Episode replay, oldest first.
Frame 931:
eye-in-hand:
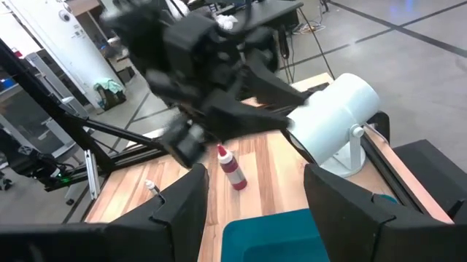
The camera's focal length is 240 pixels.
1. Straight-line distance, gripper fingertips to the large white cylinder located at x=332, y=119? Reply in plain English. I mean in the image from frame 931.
It measures 31.2cm.
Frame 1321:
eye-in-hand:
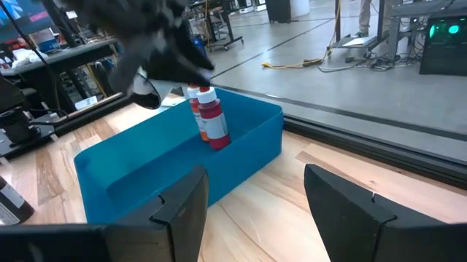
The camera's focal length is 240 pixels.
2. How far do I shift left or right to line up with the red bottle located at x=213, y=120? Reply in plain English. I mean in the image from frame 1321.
Looks like 4.3cm left.
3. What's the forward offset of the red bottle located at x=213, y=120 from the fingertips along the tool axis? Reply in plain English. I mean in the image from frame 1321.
Estimated 24.7cm.
